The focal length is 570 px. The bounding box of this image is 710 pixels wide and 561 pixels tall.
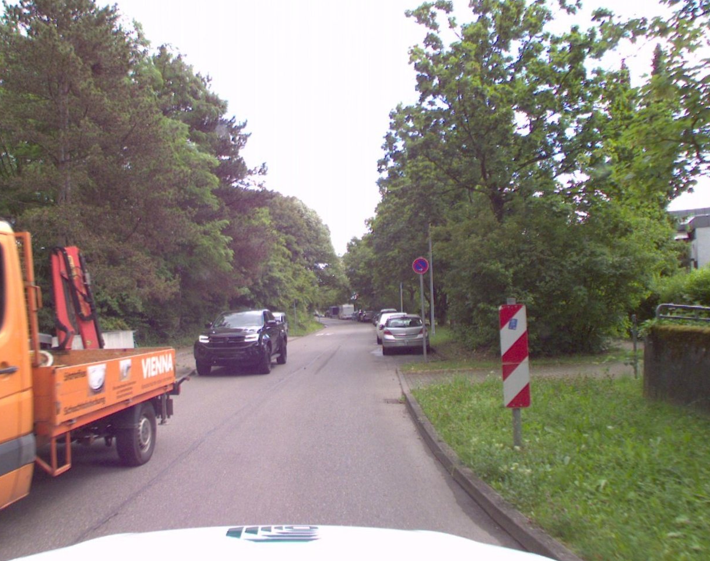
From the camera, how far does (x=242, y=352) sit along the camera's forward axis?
14866 mm

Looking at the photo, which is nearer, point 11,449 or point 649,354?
point 11,449

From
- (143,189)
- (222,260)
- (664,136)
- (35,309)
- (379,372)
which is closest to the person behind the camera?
(35,309)

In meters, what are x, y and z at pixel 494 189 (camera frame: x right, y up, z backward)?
(4.08, 2.69, -18.29)

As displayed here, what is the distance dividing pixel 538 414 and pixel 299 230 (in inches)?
2681

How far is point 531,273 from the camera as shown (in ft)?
50.1

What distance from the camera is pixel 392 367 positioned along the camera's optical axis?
16.1m

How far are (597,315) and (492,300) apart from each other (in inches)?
98.4

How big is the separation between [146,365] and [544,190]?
13870mm

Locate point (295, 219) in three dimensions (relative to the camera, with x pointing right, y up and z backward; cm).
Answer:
(-809, 775, -7355)

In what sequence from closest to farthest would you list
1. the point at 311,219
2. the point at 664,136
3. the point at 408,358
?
the point at 664,136
the point at 408,358
the point at 311,219

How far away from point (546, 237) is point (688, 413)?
9.76 metres

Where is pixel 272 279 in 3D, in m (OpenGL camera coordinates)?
(-6.71, 0.08, -44.13)

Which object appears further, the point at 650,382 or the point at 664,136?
the point at 650,382

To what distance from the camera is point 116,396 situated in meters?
4.88

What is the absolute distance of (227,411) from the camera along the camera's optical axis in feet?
29.4

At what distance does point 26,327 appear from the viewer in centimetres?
384

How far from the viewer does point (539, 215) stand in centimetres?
1728

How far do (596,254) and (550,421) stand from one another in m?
9.43

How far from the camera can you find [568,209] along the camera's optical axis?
47.8 ft

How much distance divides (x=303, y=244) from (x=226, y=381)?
63.4 metres

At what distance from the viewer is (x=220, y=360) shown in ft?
49.3

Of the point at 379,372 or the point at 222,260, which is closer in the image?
the point at 379,372
